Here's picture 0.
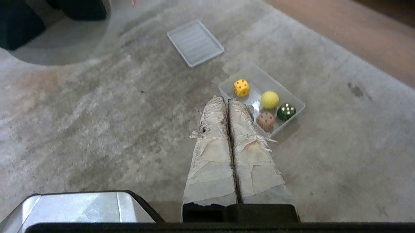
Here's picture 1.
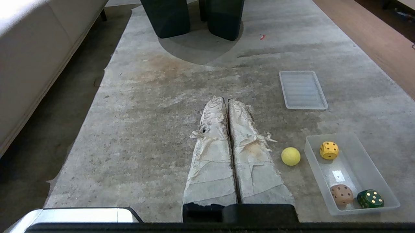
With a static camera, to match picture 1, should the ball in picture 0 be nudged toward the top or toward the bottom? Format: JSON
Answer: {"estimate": "toward the bottom"}
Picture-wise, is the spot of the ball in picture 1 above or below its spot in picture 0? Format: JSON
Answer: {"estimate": "below"}
